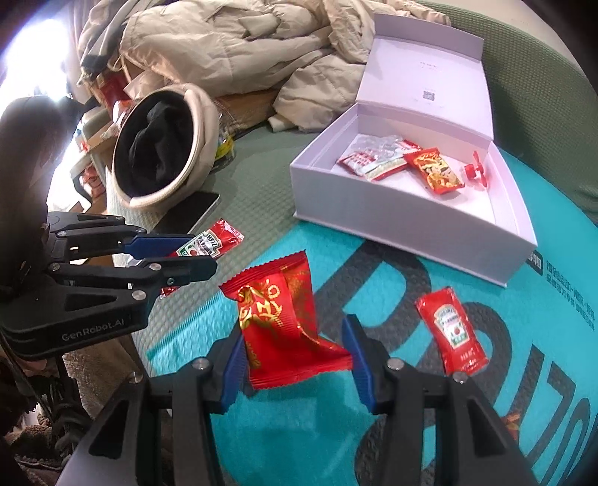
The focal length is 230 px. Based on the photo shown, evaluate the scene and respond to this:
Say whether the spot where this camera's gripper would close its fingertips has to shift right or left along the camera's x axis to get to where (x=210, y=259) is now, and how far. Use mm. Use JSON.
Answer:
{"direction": "left", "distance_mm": 62}

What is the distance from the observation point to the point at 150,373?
14.9 cm

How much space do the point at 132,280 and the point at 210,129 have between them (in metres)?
0.21

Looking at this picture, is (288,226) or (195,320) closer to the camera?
(195,320)

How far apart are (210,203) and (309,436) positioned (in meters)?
0.26

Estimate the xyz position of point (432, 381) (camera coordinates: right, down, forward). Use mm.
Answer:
(50, 46, 65)

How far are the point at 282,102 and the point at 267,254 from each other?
1.025 feet

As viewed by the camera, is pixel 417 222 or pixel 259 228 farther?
pixel 259 228

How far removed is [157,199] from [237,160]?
0.539 ft

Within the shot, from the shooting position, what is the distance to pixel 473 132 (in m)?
0.22

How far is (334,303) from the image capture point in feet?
0.57

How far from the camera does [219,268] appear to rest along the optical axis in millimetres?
208

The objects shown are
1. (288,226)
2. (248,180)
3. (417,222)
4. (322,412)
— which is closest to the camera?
(322,412)

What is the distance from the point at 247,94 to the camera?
0.36 m

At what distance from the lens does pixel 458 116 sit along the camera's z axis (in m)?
0.23

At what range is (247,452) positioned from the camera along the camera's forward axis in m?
0.11

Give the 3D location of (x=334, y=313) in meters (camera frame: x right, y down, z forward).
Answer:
(0.028, 0.042, 0.167)

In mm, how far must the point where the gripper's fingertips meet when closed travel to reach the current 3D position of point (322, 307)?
46

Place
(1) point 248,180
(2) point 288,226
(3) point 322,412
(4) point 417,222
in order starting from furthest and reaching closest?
1. (1) point 248,180
2. (2) point 288,226
3. (4) point 417,222
4. (3) point 322,412

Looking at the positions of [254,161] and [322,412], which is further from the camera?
[254,161]

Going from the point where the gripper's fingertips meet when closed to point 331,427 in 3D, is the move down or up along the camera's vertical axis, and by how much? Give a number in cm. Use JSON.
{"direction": "down", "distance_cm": 7.3}

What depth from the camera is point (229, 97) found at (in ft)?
1.16

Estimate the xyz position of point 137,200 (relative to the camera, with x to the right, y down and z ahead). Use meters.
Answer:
(-0.191, -0.068, 0.222)

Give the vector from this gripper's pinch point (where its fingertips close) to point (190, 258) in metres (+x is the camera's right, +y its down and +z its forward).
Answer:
(-0.073, -0.036, 0.014)

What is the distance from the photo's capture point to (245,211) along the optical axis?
251 millimetres

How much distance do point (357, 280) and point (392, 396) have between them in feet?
0.41

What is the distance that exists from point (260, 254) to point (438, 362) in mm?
177
